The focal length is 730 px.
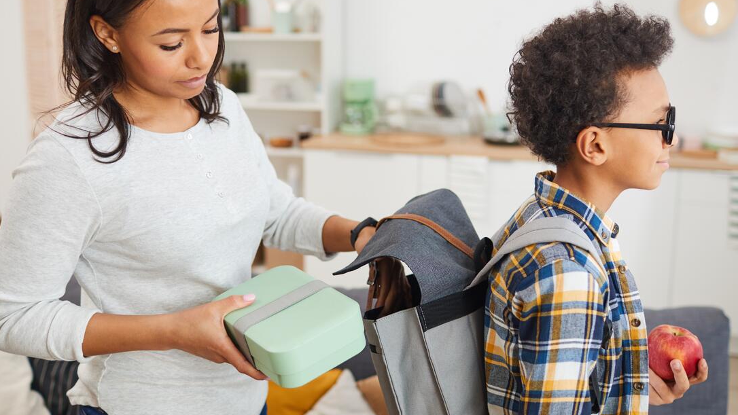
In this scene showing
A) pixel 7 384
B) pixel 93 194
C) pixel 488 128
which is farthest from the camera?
pixel 488 128

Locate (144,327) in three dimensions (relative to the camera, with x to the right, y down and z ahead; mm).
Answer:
(-308, 164, 1001)

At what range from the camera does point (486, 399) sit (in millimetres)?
1145

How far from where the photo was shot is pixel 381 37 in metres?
4.08

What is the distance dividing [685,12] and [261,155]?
3.06 m

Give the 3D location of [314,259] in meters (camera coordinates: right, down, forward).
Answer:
(-0.29, 0.27, 3.83)

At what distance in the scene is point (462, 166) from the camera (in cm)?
356

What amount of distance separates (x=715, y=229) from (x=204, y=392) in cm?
294

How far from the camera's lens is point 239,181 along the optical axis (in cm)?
118

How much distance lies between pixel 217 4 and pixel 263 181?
0.31m

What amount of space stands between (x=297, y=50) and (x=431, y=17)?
797 millimetres

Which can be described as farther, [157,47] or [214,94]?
[214,94]

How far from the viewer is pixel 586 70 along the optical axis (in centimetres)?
114

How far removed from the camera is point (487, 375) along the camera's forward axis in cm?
113

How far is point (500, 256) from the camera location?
42.1 inches

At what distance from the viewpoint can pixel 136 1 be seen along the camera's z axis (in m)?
0.98

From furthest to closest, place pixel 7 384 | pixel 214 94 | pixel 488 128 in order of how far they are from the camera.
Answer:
1. pixel 488 128
2. pixel 7 384
3. pixel 214 94

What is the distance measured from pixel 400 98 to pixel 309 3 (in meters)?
0.75

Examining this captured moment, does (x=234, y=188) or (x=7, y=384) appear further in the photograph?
(x=7, y=384)

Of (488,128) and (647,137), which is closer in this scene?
(647,137)

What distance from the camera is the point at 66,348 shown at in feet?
3.26

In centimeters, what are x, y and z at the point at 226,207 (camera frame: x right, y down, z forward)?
(-22, 0, 113)

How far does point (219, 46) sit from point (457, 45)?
2.95 metres
